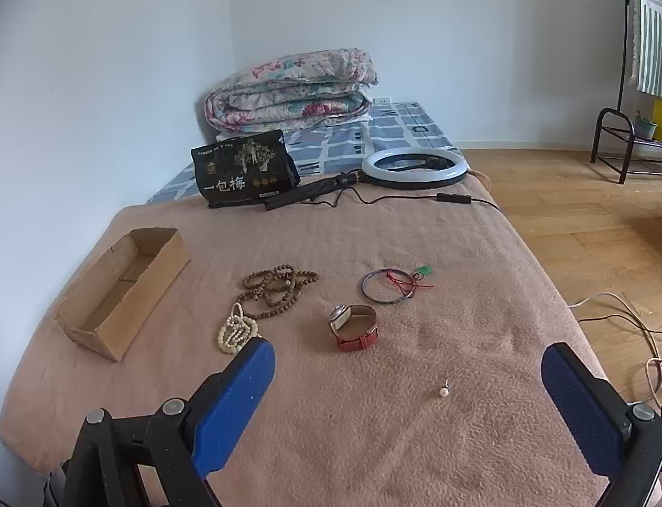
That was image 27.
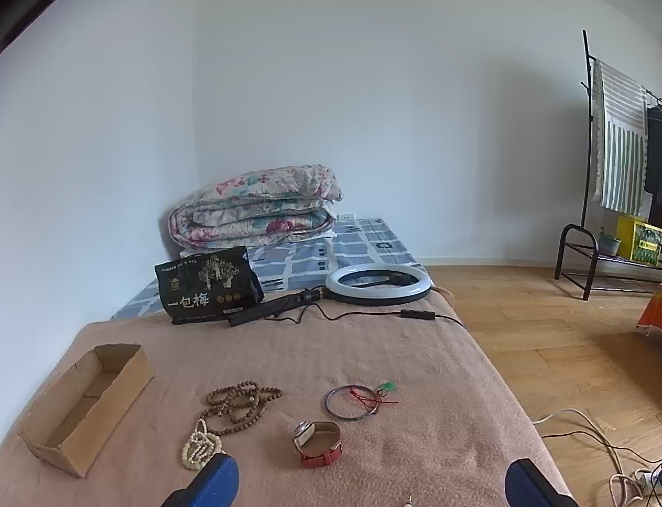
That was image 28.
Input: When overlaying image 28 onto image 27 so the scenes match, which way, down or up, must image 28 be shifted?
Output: up
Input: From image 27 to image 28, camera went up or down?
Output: up
